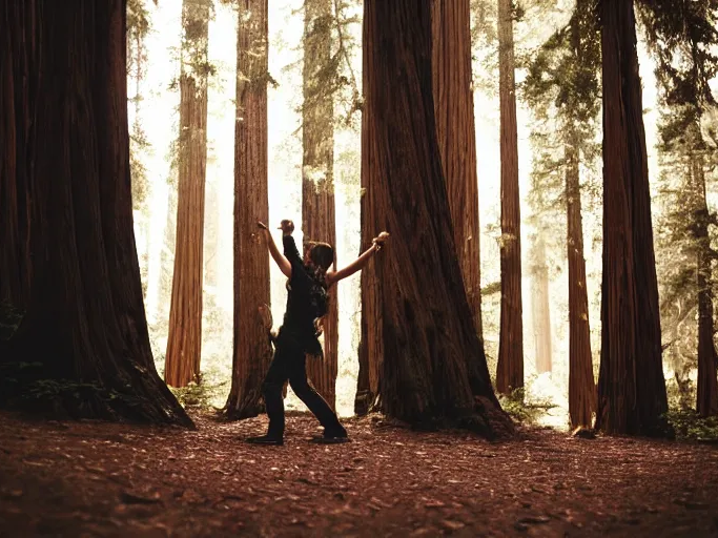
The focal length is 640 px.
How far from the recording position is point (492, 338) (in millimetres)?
22335

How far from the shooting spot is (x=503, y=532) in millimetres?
3169

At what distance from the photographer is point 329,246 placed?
5.82 metres

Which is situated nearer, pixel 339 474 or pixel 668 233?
pixel 339 474

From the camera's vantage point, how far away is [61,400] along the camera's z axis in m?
4.96

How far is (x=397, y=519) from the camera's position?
3.32 metres

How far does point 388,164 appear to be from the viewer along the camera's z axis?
7.03 m

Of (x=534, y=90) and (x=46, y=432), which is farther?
(x=534, y=90)

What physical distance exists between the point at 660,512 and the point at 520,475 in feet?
4.26

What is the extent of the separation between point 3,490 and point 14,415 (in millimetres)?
1908

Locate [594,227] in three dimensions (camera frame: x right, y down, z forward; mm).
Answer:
(5464, -964, 14887)

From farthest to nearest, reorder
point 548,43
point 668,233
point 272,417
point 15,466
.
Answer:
1. point 668,233
2. point 548,43
3. point 272,417
4. point 15,466

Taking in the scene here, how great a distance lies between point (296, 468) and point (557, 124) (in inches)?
519

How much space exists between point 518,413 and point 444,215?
5.87 m

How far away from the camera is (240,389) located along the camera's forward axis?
9765mm

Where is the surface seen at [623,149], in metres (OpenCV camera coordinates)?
(3.45, -1.55, 8.34)

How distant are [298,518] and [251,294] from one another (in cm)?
698

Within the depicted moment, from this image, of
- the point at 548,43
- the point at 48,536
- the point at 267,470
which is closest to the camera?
the point at 48,536

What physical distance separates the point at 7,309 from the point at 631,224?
713cm

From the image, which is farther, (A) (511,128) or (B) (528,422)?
(A) (511,128)

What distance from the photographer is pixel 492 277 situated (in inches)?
1119

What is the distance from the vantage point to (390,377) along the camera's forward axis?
685 cm

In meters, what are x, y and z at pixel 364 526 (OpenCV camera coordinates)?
(0.03, 1.28, 3.19)
